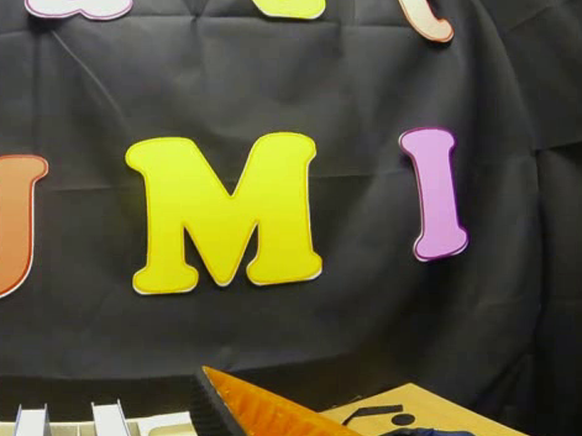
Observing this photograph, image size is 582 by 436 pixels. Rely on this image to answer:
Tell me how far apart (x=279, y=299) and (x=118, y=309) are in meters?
0.143

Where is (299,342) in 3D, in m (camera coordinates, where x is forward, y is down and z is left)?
(0.355, 0.129, -0.016)

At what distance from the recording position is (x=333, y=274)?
369mm

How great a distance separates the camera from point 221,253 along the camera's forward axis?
0.322 m

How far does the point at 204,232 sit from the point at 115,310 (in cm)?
10.6

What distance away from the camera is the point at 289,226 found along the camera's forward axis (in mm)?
348

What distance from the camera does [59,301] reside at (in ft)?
0.895

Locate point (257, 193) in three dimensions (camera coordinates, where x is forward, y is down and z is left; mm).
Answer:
(336, -24, 29)

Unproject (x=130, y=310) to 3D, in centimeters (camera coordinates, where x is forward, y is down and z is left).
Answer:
(29.8, 9.0, 12.9)

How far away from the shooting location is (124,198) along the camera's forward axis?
29.8cm

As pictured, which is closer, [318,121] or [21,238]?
[21,238]

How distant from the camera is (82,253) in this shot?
282mm

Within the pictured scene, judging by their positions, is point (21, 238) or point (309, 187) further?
point (309, 187)

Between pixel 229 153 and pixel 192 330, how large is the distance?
0.570ft

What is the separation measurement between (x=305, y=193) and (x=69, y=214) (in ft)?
0.678

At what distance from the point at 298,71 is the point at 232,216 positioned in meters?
0.170

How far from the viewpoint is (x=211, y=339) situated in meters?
0.322

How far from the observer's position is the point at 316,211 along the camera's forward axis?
0.360 meters

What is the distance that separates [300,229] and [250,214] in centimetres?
5.0

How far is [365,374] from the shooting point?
39.4 cm
